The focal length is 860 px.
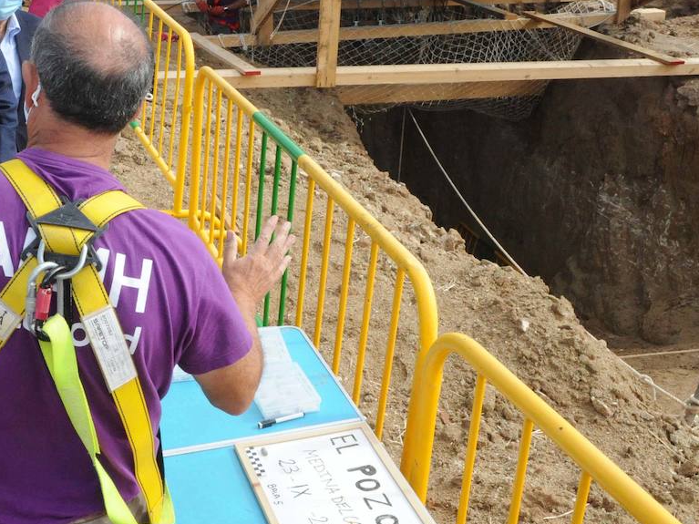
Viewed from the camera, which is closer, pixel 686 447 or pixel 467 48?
pixel 686 447

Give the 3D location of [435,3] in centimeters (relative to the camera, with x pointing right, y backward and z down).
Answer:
(107, -1077, -324)

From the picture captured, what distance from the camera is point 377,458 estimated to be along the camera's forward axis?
241cm

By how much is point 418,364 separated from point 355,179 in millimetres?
4589

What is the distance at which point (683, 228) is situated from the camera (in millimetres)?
8730

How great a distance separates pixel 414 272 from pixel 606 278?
7245mm

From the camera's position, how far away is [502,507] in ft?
12.0

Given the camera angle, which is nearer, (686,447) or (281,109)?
(686,447)

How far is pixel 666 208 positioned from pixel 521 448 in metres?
7.39

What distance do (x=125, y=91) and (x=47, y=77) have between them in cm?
14

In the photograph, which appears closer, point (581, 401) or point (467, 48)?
point (581, 401)

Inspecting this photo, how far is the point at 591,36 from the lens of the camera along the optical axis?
370 inches

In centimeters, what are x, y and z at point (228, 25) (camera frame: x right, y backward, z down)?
(-137, -967, -267)

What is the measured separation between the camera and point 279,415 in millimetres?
2545

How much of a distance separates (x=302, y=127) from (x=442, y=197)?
4.48 meters

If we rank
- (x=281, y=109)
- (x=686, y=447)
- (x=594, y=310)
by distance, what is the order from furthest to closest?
(x=594, y=310)
(x=281, y=109)
(x=686, y=447)

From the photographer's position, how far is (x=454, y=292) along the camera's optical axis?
5262 mm

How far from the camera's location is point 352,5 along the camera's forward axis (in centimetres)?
1021

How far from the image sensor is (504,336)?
15.9ft

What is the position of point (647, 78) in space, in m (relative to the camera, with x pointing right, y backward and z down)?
(3.08, -8.98, -1.89)

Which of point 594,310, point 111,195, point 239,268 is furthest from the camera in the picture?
point 594,310

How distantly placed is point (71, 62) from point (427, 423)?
4.56 feet

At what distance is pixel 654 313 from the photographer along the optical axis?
8611mm
